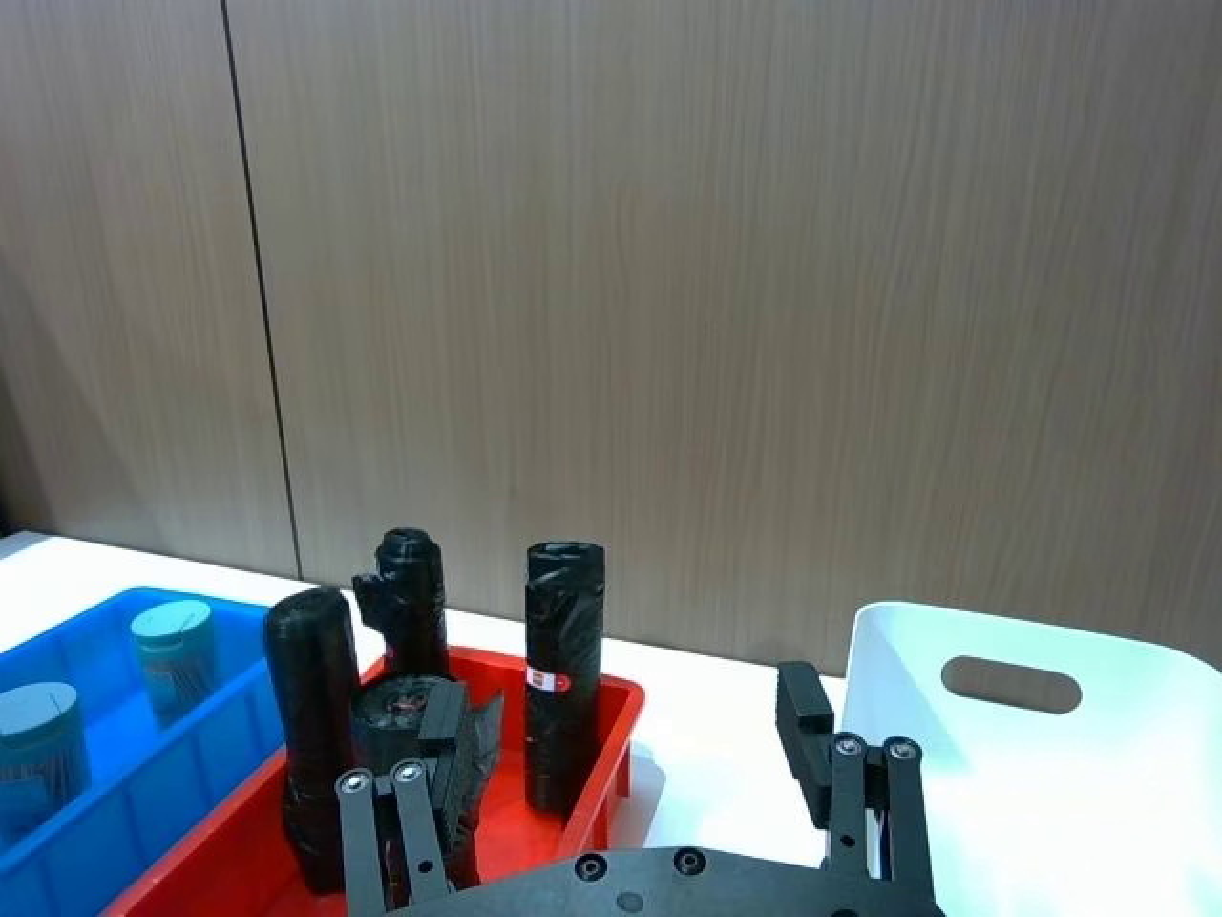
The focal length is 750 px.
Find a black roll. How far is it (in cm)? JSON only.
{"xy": [566, 574], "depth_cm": 41.8}
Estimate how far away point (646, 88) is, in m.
0.516
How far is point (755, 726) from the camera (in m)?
0.542
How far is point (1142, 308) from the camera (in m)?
0.463
